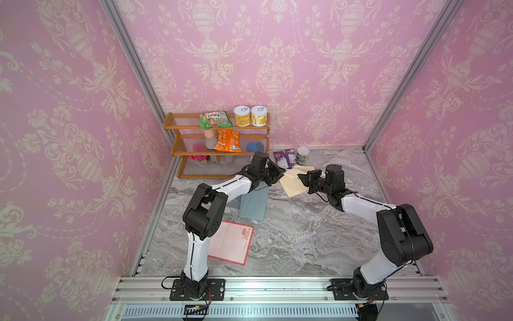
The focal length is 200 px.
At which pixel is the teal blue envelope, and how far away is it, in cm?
(253, 205), 97.7 cm
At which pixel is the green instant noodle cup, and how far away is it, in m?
(302, 152), 1.121 m
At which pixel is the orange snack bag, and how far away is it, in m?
(228, 140), 0.999 m
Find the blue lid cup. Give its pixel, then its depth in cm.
(255, 146), 107.8 cm
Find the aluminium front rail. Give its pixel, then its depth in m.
(309, 291), 0.769 m
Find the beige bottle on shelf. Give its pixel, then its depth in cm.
(211, 140), 98.6 cm
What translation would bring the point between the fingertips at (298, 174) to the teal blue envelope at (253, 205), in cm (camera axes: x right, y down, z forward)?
-20.9, 15.5, 5.7
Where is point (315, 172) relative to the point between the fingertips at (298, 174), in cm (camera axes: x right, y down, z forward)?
5.9, -1.1, -8.8
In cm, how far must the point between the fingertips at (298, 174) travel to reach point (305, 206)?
17.4
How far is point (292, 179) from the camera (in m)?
1.065
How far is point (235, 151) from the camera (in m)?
0.993
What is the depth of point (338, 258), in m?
0.829
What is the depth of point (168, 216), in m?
0.949
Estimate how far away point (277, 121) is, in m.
1.107
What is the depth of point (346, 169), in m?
1.124
